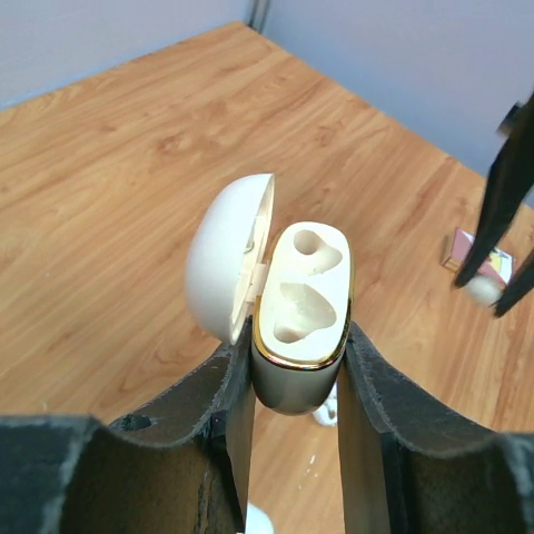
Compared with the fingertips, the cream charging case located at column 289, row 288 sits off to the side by 0.2 cm left.
